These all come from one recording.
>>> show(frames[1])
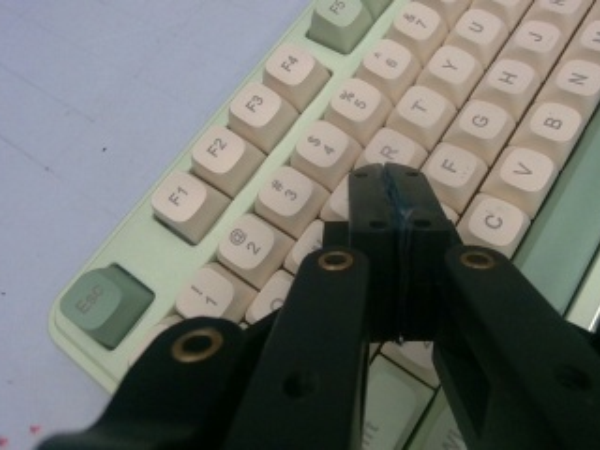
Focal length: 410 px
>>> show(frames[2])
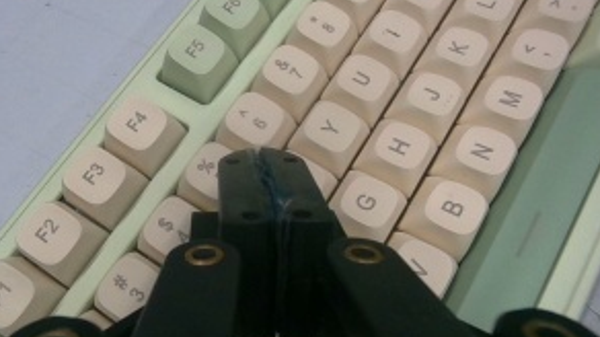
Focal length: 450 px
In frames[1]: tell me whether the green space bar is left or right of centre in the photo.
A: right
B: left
A
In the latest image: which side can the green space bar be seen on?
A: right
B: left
A
